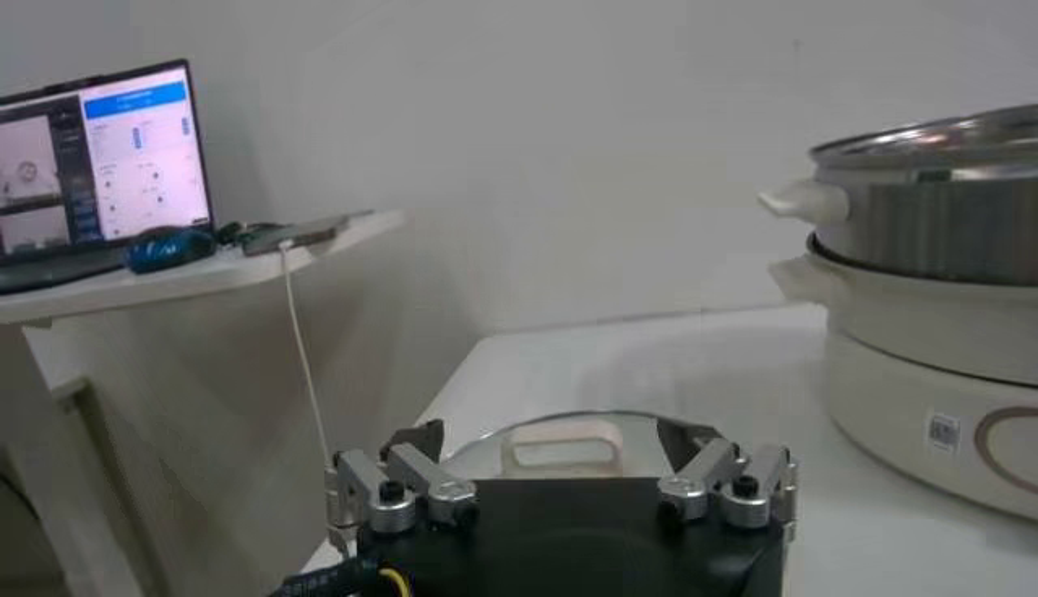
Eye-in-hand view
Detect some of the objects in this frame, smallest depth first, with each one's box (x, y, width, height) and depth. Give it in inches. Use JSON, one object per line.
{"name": "stainless steel steamer pot", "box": [759, 105, 279, 181], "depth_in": 11.2}
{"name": "white electric cooker", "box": [759, 105, 279, 414], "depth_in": 12.1}
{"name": "smartphone", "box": [242, 211, 128, 45], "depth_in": 18.7}
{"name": "blue computer mouse", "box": [123, 225, 94, 49], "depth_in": 19.0}
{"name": "laptop", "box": [0, 60, 212, 234], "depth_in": 29.7}

